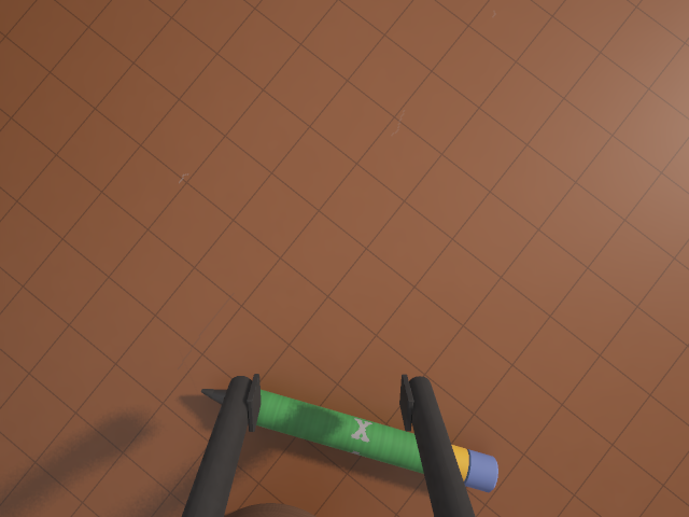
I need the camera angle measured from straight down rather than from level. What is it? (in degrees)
3 deg
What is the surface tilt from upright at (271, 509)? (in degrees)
4 deg
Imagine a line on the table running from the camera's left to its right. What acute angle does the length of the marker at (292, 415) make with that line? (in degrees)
16 deg
